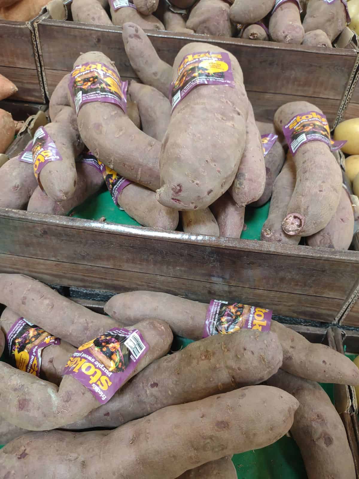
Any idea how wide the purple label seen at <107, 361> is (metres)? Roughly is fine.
0.07 meters.

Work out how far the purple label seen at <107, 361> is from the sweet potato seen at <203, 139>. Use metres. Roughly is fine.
0.30 meters.

